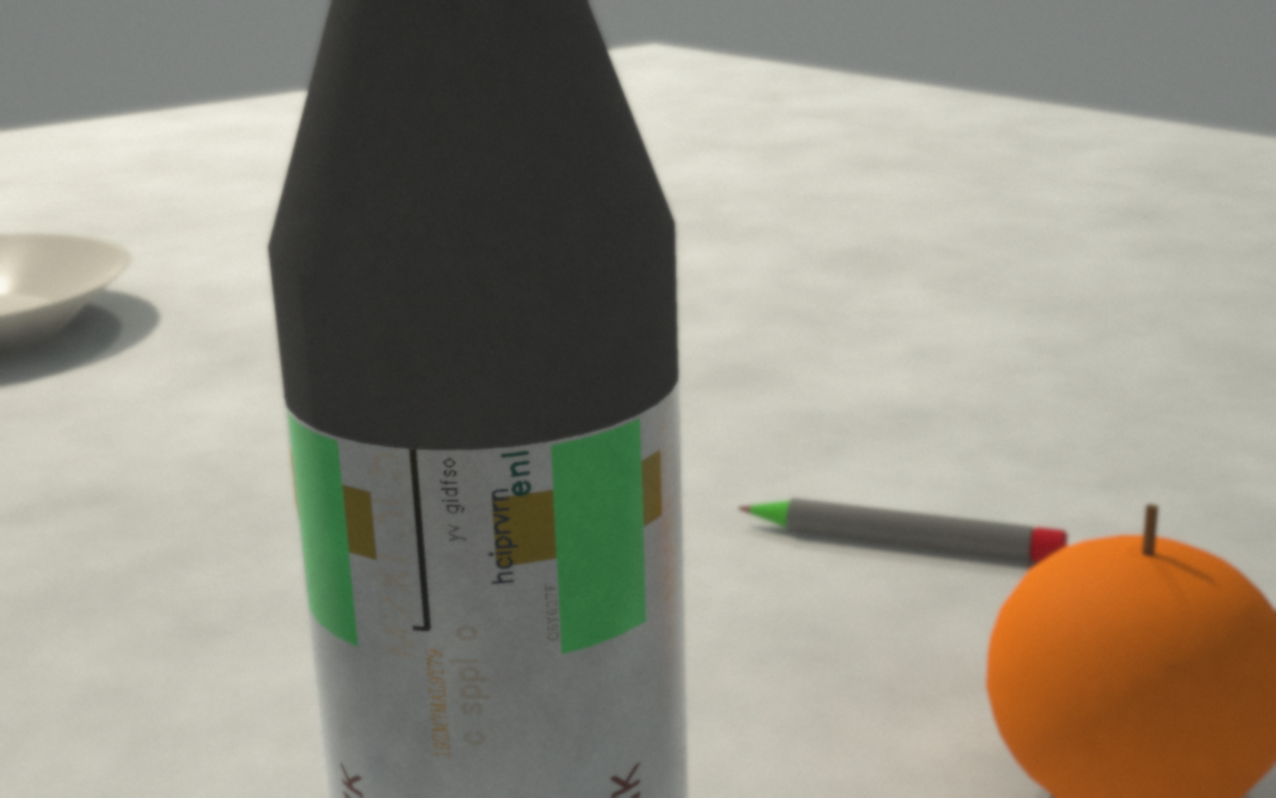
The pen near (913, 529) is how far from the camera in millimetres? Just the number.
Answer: 447
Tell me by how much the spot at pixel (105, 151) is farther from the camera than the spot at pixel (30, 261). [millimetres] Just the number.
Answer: 310
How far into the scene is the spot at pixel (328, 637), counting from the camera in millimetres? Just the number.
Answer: 242
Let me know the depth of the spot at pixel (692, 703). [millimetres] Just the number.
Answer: 377
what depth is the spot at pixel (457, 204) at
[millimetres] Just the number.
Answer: 212
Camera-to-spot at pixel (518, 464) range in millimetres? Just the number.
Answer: 221
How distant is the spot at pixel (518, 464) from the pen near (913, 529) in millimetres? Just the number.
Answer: 245
